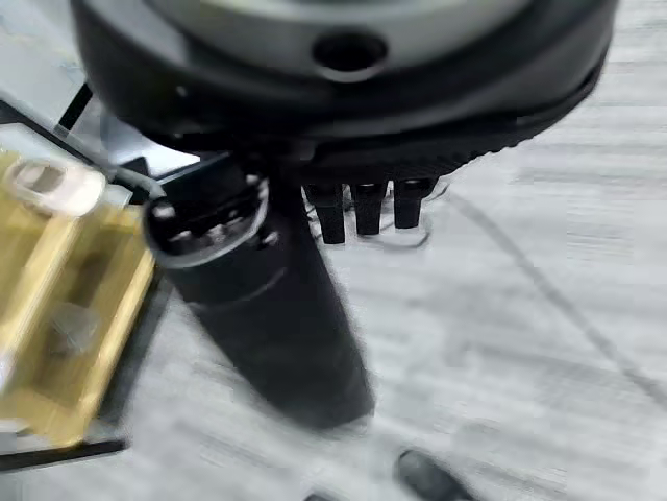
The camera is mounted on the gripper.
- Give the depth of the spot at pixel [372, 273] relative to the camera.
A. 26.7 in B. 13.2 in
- A
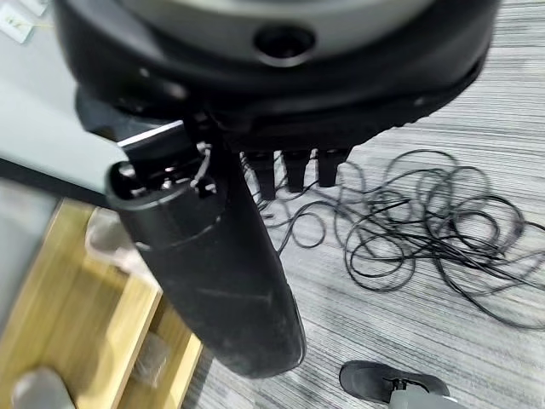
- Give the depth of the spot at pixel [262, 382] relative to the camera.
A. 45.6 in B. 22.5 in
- B
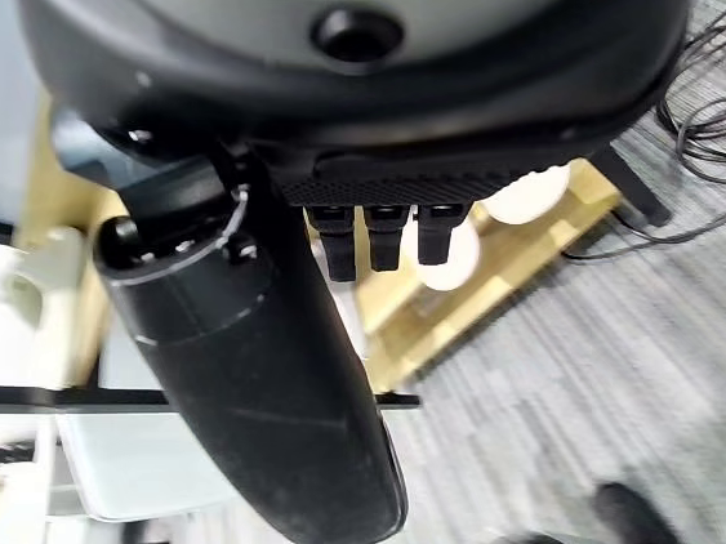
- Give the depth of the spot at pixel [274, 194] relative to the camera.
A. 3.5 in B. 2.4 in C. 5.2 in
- B
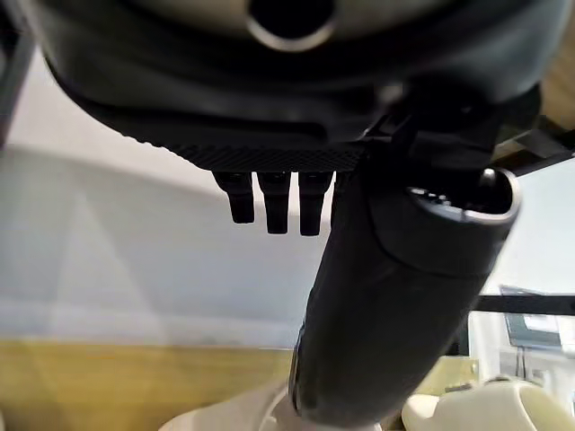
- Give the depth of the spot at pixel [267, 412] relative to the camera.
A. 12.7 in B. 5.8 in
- B
